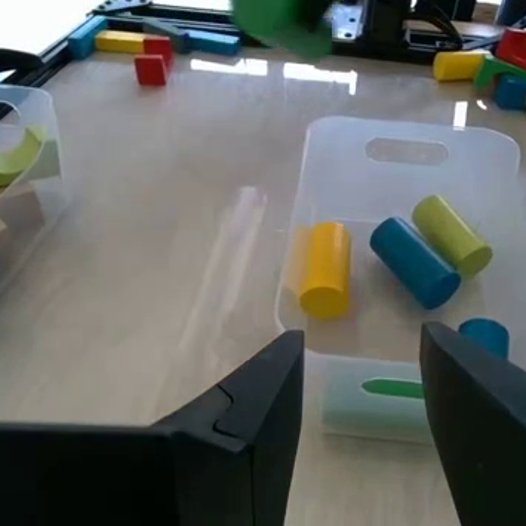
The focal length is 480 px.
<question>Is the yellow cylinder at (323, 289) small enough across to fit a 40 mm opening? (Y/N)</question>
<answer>Y.</answer>
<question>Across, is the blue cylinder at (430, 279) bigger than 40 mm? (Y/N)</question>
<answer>N.</answer>
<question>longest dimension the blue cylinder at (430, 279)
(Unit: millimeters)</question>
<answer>66 mm.</answer>
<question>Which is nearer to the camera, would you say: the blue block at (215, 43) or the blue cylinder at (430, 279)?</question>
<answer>The blue cylinder.</answer>
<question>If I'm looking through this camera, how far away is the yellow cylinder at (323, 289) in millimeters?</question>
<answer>281 mm.</answer>
